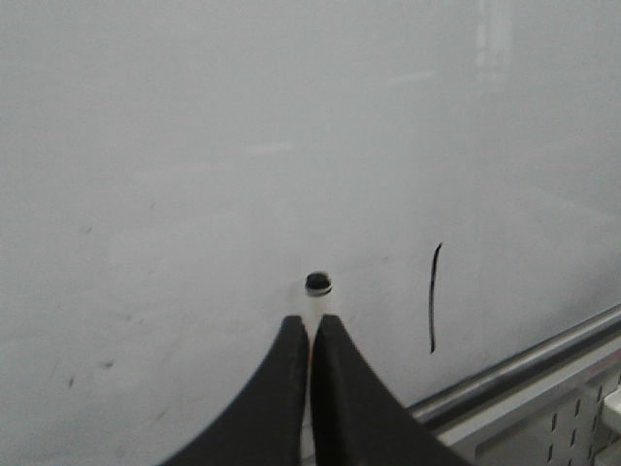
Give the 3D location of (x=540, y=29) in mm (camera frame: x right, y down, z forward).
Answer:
(163, -130, 342)

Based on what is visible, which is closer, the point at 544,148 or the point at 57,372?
the point at 57,372

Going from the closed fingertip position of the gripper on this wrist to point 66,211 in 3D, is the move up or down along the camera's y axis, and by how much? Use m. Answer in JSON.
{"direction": "up", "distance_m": 0.034}

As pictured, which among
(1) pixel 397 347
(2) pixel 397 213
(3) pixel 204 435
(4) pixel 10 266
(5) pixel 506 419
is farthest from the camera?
(5) pixel 506 419

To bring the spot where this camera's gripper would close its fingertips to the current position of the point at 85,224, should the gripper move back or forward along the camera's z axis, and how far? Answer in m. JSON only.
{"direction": "forward", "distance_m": 0.105}

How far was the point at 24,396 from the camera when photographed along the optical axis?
225 mm

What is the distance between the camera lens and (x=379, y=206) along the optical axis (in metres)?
0.304

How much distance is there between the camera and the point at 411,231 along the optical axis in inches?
12.70

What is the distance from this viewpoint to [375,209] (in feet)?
0.994

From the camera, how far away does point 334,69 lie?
0.268 m

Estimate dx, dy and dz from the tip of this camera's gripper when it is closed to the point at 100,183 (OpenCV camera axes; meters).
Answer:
(-0.096, -0.047, 0.105)

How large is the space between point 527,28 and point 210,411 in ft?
1.063

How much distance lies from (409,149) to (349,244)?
0.072m

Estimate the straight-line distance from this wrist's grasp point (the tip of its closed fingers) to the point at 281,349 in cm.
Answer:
2.4

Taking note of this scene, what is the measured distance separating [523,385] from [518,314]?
3.49 inches

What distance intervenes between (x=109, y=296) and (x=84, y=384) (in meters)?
0.046

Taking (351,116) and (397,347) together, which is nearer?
(351,116)

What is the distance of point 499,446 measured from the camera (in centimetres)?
45.5

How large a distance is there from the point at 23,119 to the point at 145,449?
0.591ft

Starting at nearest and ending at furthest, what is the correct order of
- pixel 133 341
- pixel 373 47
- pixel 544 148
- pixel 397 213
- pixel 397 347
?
pixel 133 341 → pixel 373 47 → pixel 397 213 → pixel 397 347 → pixel 544 148

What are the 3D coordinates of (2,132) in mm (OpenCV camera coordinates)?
(-127, -33, 199)

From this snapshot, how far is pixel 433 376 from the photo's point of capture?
37.1cm

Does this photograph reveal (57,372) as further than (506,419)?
No

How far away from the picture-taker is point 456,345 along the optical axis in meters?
0.376

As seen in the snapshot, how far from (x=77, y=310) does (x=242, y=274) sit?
82mm

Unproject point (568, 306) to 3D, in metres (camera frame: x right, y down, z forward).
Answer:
(0.237, 0.085, 0.445)

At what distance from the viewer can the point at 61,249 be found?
0.219 m
